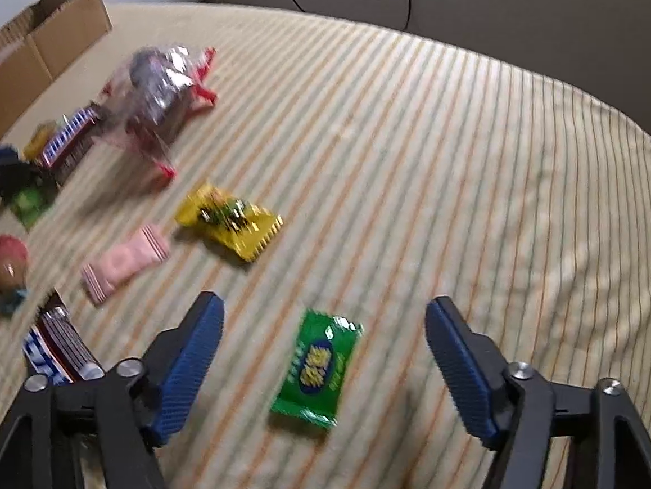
Claim one: the green packet at pixel (325, 341) sits left of the yellow packet at pixel (226, 219). Claim two: the green packet at pixel (325, 341) sits right of the yellow packet at pixel (226, 219). Which claim is false, the first claim or the second claim?
(A) the second claim (B) the first claim
=> B
Reading across the image the way English is read, which one comes later, the green packet at pixel (325, 341) or the yellow packet at pixel (226, 219)?
(A) the green packet (B) the yellow packet
=> A
